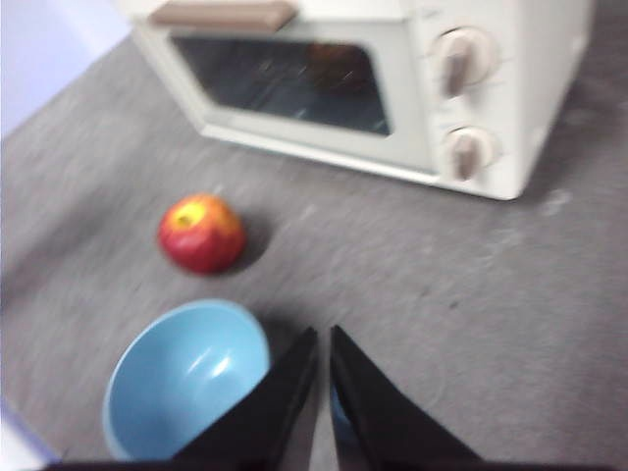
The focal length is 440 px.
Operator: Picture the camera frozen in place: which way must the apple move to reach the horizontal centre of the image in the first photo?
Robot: right
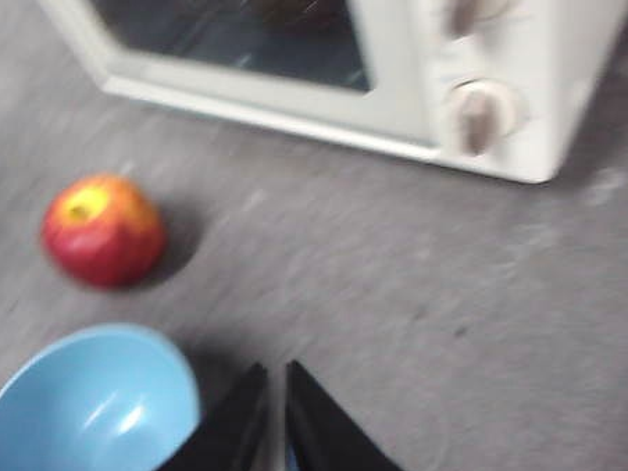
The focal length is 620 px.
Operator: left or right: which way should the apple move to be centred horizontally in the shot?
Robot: right
